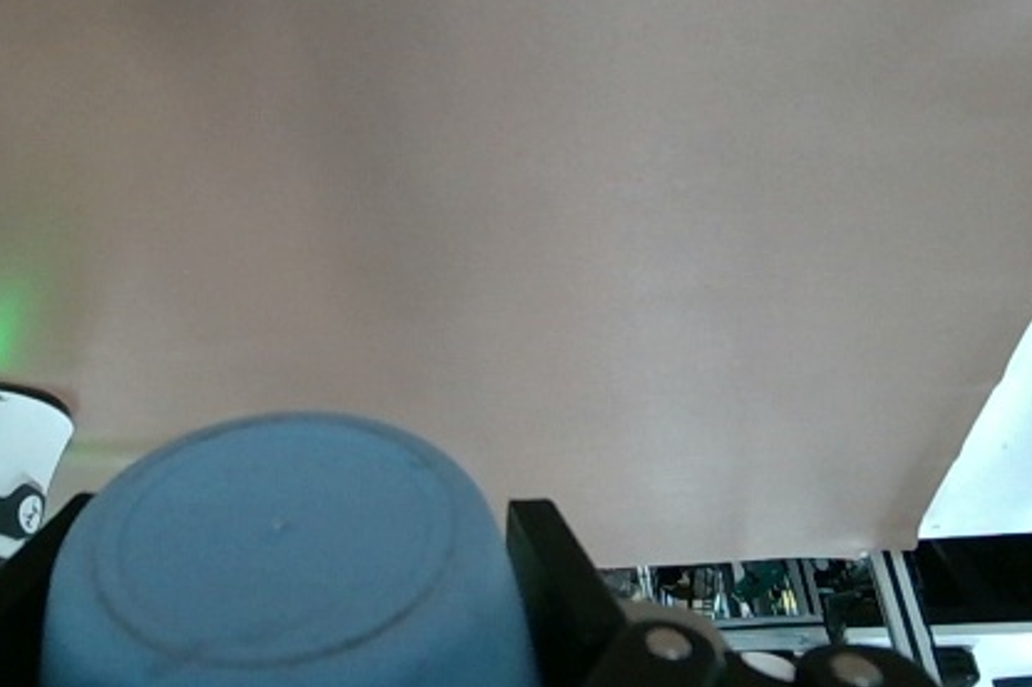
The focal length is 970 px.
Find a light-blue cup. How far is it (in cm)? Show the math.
Location: (286, 601)
Opposite edges: (50, 600), (519, 600)
Apparent span = 519 - 50 = 469 px
Actual span ≈ 6.4 cm
Depth = focal length × actual span / apparent span = 970 × 6.4 / 469 = 13.2 cm
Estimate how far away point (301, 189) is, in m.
0.70
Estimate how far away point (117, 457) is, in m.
1.11
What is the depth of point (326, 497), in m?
0.15
